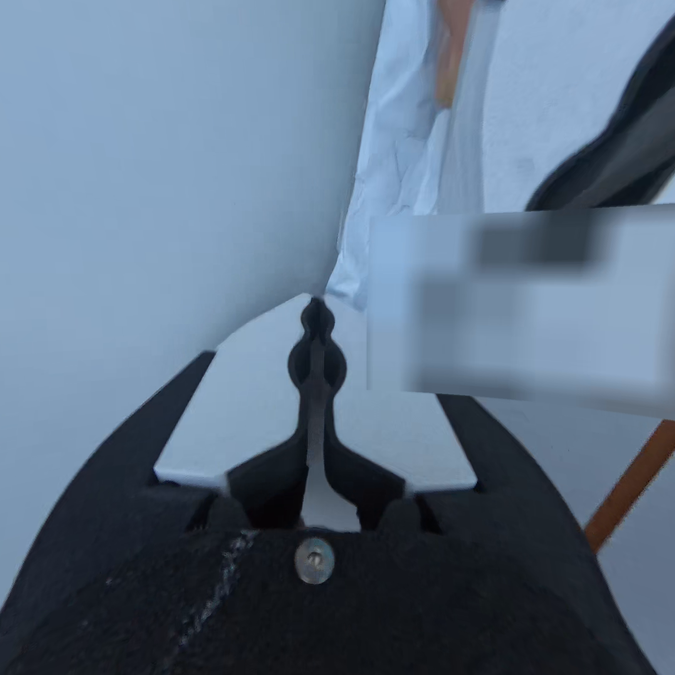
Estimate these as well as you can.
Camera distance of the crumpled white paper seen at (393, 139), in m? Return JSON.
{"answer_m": 0.128}
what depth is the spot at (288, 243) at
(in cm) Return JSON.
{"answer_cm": 13.8}
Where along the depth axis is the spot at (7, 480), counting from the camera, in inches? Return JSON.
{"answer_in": 5.9}
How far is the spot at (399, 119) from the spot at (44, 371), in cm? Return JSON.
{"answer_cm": 17.9}
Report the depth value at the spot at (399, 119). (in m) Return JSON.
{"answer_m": 0.126}
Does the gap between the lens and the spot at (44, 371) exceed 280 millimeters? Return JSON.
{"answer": false}
